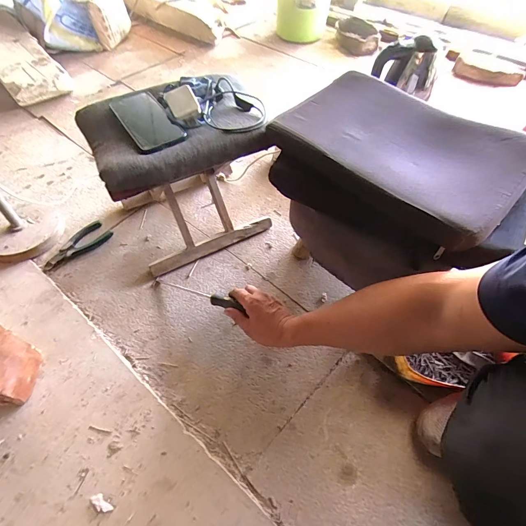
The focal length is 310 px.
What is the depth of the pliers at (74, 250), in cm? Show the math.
Edge pixels: (44, 272), (110, 230)
Actual size across the line of sight ≈ 17.7 cm
Size in pixels = √((110 - 44)² + (272 - 230)²) = 78 px
Distance from the camera = focal length · actual size / size in pixels = 310 · 17.7 / 78 = 70.3 cm
